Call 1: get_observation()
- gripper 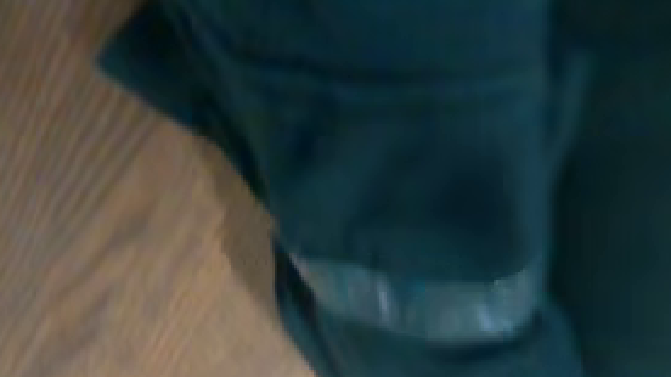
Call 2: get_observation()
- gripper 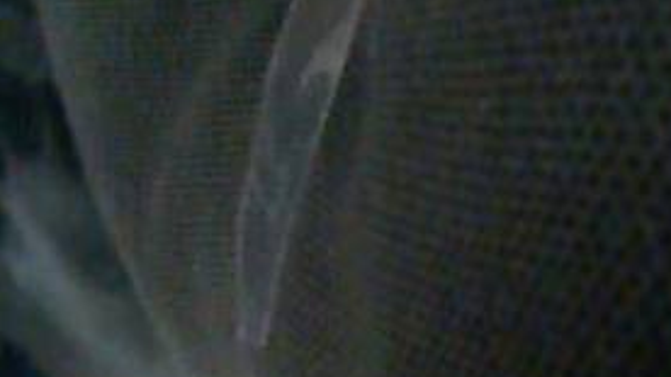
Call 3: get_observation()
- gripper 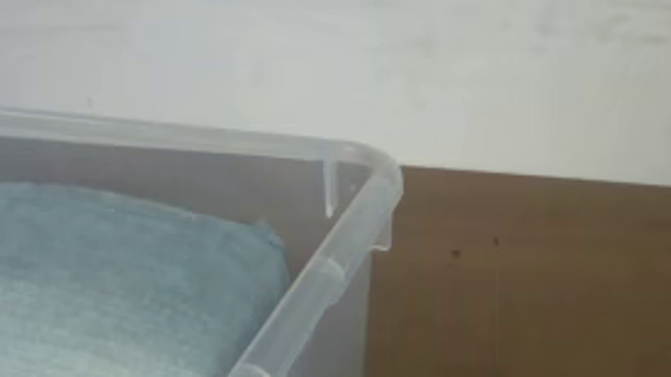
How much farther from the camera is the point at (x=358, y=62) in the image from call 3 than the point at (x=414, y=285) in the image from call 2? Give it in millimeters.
553 millimetres
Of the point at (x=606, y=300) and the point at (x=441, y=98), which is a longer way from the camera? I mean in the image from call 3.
the point at (x=441, y=98)
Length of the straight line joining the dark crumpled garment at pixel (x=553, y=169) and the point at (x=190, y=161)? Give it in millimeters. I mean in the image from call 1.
about 129 millimetres
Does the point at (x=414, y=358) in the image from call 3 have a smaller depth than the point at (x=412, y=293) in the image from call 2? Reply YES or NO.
NO
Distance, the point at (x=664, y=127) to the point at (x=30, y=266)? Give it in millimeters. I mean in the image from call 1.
about 216 millimetres
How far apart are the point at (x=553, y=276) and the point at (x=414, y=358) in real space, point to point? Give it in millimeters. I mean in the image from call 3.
about 122 millimetres
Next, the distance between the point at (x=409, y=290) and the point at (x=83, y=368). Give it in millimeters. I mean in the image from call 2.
about 145 millimetres
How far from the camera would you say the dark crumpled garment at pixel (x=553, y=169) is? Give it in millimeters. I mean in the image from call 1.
about 164 millimetres
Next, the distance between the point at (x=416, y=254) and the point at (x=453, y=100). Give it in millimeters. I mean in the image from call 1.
about 35 millimetres
